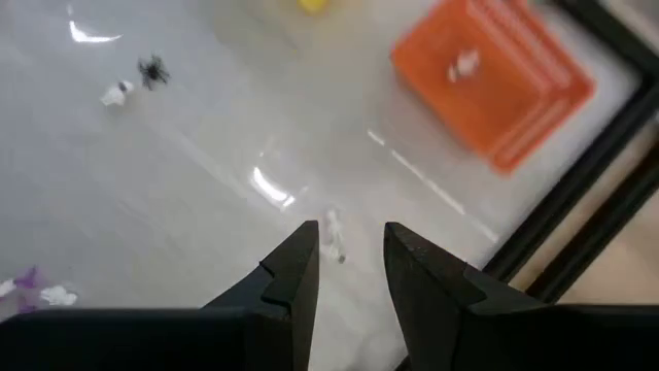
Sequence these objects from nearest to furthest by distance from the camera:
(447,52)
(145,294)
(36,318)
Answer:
(36,318) → (447,52) → (145,294)

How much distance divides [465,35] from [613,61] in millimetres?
153

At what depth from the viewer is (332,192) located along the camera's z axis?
14.08 inches

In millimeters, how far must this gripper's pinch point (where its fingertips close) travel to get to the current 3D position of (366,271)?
270

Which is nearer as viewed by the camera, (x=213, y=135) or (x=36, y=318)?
(x=36, y=318)

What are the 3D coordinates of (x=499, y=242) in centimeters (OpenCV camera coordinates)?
(18.8, 6.2, 36.4)

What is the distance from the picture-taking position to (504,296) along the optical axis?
0.063 meters

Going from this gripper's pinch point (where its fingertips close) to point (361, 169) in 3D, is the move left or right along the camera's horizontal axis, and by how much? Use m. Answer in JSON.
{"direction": "right", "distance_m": 0.027}

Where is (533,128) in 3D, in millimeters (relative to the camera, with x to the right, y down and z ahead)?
(197, -54, 318)

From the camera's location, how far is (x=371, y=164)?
1.164ft

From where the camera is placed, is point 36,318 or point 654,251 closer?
point 36,318

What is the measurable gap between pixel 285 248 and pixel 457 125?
0.307 m

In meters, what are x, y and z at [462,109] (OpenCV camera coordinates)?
(0.140, -0.077, 0.345)

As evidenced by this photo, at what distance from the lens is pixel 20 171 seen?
35.9cm

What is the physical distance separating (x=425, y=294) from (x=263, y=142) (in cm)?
29.9

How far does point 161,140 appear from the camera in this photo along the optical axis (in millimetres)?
353

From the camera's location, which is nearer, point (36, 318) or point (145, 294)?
point (36, 318)

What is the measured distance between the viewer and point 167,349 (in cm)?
3.5

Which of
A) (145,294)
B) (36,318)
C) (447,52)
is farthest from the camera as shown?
(145,294)

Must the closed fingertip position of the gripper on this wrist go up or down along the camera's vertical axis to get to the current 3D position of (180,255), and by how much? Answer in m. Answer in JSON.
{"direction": "down", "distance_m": 0.058}

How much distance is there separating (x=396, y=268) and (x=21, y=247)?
17.74 inches

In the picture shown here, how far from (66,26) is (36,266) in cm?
26.0

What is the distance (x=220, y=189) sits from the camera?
1.175ft

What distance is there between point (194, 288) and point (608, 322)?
390 millimetres

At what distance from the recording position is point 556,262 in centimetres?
35.7

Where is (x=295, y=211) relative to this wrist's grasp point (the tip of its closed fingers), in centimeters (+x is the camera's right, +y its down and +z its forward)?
(-4.4, 1.0, 25.1)

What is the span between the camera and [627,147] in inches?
13.48
